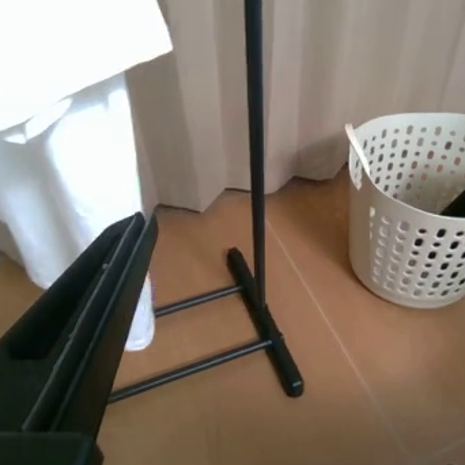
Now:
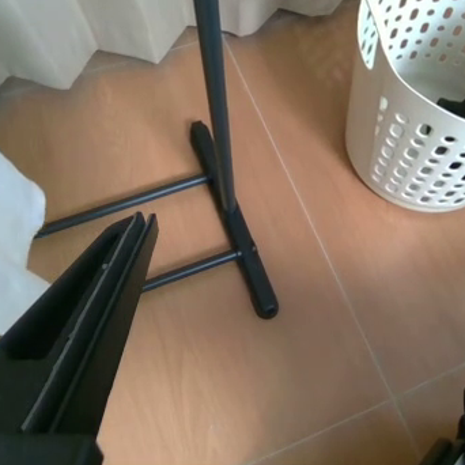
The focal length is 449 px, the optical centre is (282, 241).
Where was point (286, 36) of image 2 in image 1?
[299, 193]
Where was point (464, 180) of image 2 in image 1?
[442, 269]
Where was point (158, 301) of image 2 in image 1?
[200, 384]
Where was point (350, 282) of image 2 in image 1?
[363, 365]
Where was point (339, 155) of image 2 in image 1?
[345, 271]
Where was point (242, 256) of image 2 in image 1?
[272, 344]
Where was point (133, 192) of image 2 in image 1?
[181, 299]
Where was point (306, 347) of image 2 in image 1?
[330, 420]
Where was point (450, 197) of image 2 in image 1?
[436, 289]
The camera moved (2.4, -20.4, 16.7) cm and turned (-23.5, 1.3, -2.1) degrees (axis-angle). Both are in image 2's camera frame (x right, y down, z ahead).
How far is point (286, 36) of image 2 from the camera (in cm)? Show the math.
In image 1: (299, 193)
Lens distortion: small
With the camera's turn undone = (299, 193) rotated by (23.5, -1.3, 2.1) degrees = (296, -13)
Parallax in y = -13 - 36 = -49 px
Pixels from centre = -13 - 241 = -254 px
Depth = (focal length * move down - pixels from centre * move ahead) / parallax = (449 * (-20.4) - (-254) * 16.7) / (-49) = (-9159.6 - (-4241.8)) / (-49) = -4917.8 / (-49) = 100.4 cm
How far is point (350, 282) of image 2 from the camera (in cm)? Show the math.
In image 1: (363, 365)
Lens distortion: small
With the camera's turn undone = (363, 365) rotated by (23.5, -1.3, 2.1) degrees = (349, 180)
Parallax in y = 180 - 282 = -102 px
Pixels from centre = 180 - 241 = -61 px
Depth = (focal length * move down - pixels from centre * move ahead) / parallax = (449 * (-20.4) - (-61) * 16.7) / (-102) = (-9159.6 - (-1018.7)) / (-102) = -8140.9 / (-102) = 79.8 cm
